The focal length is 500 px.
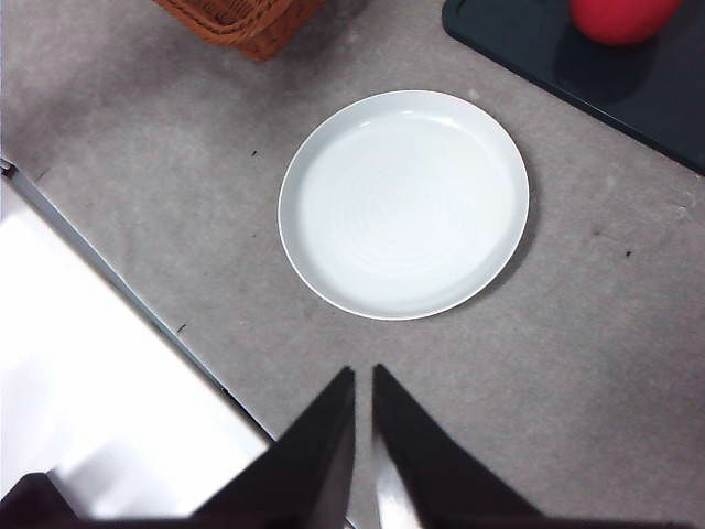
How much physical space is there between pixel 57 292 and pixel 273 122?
0.767 ft

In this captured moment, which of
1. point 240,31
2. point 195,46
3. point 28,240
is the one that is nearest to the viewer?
point 240,31

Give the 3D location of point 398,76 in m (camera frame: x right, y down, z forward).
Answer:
(0.031, -0.158, 0.422)

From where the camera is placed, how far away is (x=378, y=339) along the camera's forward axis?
35.5cm

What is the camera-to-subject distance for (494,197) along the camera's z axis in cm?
36.6

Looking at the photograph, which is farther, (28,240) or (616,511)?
(28,240)

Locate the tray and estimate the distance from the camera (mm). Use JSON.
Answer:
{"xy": [639, 94], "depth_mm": 367}

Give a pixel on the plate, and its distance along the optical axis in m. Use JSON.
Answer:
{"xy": [404, 205], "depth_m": 0.380}

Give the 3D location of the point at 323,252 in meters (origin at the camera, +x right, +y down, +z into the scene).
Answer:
(-0.029, -0.008, 0.381)

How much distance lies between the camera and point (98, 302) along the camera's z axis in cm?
41.2

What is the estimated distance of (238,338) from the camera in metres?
0.377

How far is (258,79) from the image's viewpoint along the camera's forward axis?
1.484ft

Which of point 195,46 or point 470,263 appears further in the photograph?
point 195,46

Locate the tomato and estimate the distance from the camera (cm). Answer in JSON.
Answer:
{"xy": [622, 19], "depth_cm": 34.2}

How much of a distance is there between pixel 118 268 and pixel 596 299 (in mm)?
372

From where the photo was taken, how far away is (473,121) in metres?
0.381

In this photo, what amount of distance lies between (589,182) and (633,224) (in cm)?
4.2

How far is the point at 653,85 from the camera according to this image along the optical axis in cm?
36.7

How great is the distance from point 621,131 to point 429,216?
0.502 feet

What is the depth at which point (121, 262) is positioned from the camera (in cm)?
42.1
